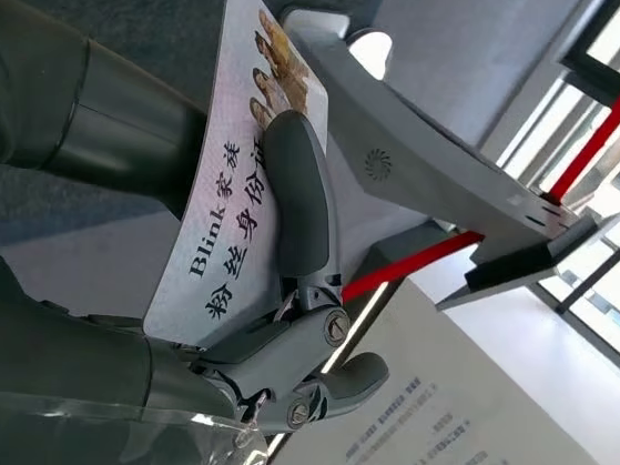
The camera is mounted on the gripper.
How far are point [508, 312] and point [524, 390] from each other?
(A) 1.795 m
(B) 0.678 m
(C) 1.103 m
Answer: (B) 0.678 m
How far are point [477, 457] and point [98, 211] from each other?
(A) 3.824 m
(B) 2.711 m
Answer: (B) 2.711 m
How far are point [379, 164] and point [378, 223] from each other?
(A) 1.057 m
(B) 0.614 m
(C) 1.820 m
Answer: (C) 1.820 m
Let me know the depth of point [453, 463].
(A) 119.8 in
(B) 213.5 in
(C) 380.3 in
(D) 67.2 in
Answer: (A) 119.8 in
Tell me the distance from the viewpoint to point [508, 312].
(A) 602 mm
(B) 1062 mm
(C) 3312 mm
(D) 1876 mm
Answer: (C) 3312 mm
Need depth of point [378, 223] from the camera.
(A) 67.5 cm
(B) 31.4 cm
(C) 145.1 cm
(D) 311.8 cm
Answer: (D) 311.8 cm
